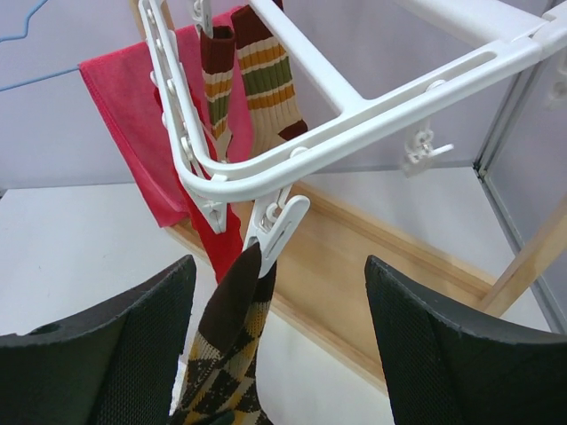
The range from the camera to the spot at (495, 47) is 17.8 cm.
Along the camera's viewing axis, the spot at (460, 177) is 74.8 cm out.
Of the spot at (295, 216) and the spot at (390, 159), the lower depth value goes to the spot at (295, 216).
The spot at (15, 178) is at a depth of 83.1 cm.
